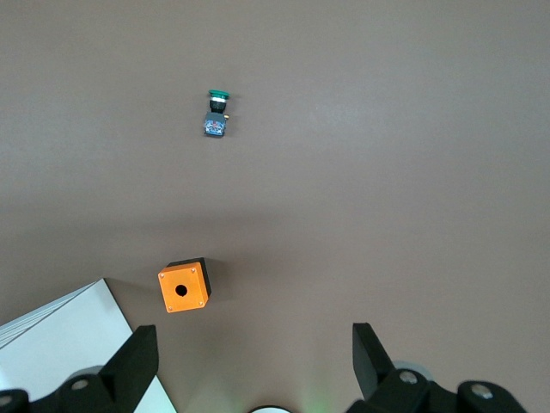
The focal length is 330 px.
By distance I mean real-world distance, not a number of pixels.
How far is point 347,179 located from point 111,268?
505mm

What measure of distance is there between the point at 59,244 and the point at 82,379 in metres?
0.678

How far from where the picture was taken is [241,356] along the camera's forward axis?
69.8 cm

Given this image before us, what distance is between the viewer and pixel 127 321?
27.18 inches

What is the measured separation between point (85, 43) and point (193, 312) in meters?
0.555

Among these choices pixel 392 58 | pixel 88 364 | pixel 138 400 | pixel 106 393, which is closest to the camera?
pixel 106 393

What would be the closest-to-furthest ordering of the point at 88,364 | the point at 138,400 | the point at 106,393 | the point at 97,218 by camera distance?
the point at 106,393 → the point at 138,400 → the point at 88,364 → the point at 97,218

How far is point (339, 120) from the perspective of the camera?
61.7 centimetres

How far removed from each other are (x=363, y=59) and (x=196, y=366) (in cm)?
69.6

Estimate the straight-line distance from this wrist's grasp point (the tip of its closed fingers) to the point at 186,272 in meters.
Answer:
0.471

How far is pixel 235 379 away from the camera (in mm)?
708

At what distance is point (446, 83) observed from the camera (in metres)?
0.602

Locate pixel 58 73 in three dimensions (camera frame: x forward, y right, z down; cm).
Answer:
(61.6, -41.0, -25.1)

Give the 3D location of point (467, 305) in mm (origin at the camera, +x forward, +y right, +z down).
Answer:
(667, 384, 198)

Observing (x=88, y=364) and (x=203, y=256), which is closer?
(x=88, y=364)

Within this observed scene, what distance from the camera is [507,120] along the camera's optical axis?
1.998 feet

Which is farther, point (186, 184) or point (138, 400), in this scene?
point (186, 184)

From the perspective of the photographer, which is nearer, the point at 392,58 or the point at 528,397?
the point at 392,58

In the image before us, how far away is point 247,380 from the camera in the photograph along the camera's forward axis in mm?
707

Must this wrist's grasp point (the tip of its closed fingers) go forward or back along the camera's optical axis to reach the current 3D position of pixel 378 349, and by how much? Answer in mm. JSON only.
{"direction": "back", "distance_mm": 40}

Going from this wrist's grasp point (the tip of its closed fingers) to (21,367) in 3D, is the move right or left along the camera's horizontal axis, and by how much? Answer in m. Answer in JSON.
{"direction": "left", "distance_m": 0.320}

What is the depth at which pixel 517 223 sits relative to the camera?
63.8 cm

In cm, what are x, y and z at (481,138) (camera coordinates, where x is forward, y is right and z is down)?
(61.5, 38.2, -13.0)

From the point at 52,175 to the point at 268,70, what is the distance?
46.5 centimetres

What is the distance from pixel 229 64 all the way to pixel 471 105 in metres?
0.450

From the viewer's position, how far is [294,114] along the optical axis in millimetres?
618

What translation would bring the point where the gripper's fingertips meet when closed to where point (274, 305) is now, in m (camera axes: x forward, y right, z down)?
(0.514, 0.006, 0.138)
